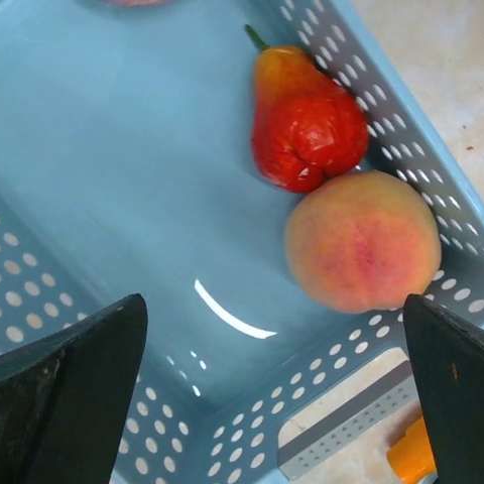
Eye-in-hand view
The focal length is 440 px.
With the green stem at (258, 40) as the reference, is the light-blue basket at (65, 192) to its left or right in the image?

left

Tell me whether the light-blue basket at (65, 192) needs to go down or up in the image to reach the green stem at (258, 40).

up

